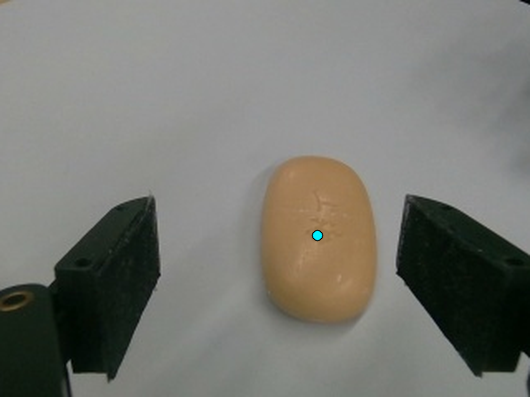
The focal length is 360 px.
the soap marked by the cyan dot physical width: 0.056 meters
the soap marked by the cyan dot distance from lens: 0.169 meters
